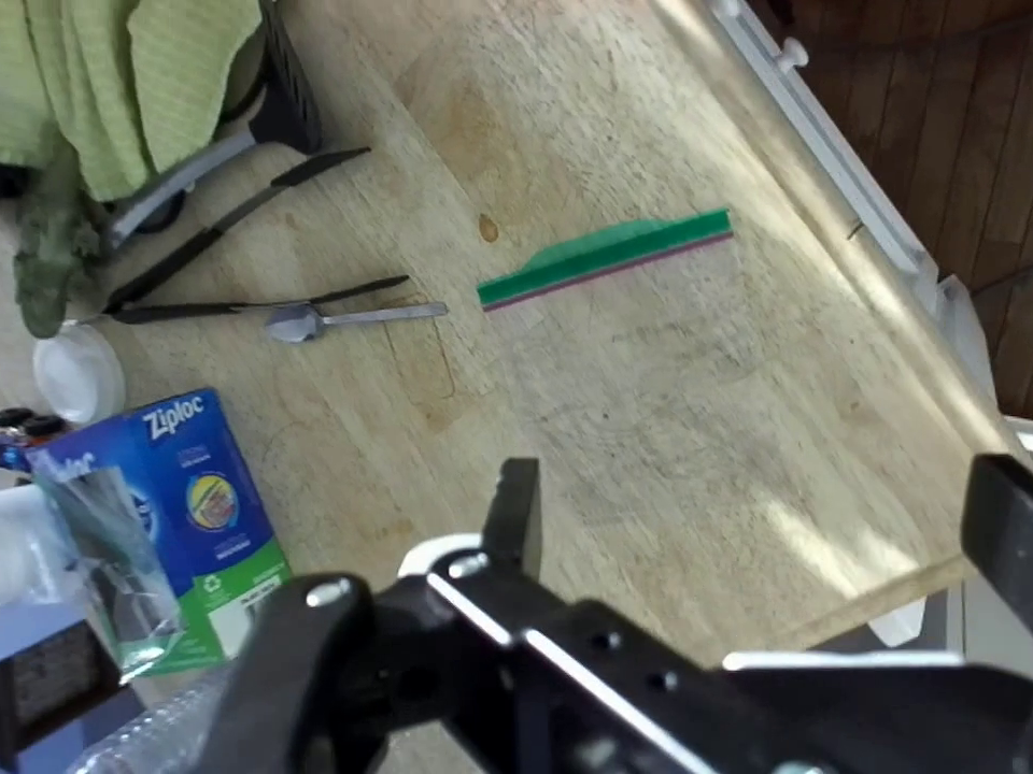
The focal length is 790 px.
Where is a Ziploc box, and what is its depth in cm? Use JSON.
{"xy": [202, 505], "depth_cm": 58.8}
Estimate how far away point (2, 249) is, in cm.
69.4
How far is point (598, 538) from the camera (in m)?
0.517
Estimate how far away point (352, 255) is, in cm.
54.0
